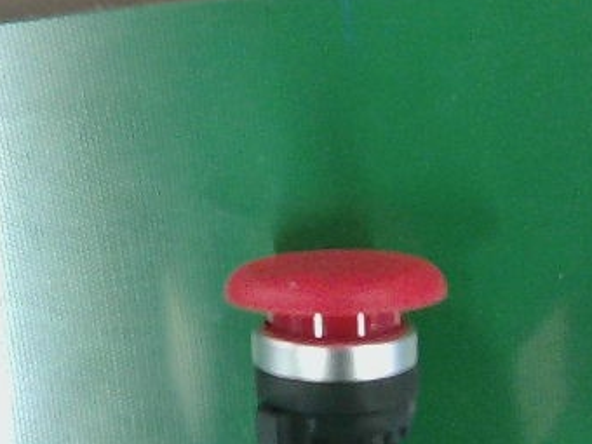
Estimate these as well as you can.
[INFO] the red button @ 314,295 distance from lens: 13.9 cm
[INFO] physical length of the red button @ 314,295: 3.9 cm
